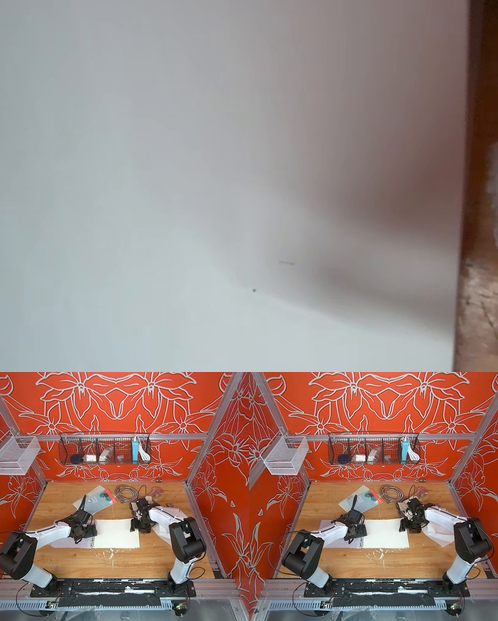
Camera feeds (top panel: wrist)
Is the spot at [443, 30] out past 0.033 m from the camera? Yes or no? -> yes
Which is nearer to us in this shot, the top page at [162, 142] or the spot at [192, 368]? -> The top page at [162, 142] is the nearer one.
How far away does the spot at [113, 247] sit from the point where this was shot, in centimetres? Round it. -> Depth: 15 cm.
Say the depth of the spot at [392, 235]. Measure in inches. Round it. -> Somewhere near 4 in.
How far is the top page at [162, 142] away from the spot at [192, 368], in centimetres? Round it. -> My estimate is 8 cm.
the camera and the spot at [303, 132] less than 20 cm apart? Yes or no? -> yes
